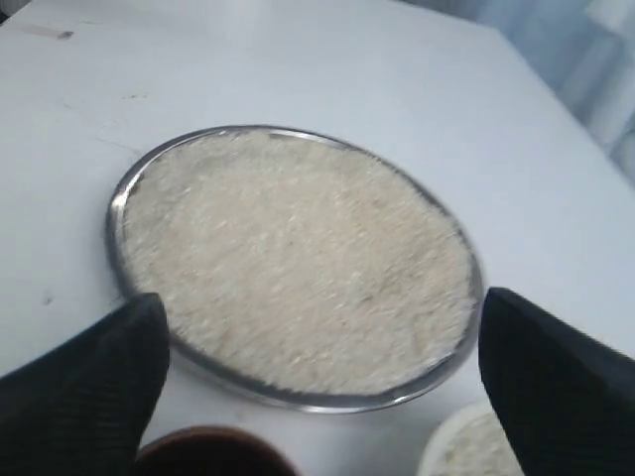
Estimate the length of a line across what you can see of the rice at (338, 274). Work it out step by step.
True size ≈ 20.7 cm
Edge pixels: (125, 227), (473, 304)
Size in the image = sqrt((473 - 125)^2 + (304 - 227)^2) = 356 px
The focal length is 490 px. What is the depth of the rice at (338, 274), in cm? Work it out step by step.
Depth = focal length * true size / size in the image = 490 * 20.7 / 356 = 28.5 cm
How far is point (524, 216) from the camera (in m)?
0.462
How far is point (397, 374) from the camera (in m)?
0.248
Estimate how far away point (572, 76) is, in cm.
93.7
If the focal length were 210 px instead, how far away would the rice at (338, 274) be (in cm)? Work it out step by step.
Depth = focal length * true size / size in the image = 210 * 20.7 / 356 = 12.2 cm
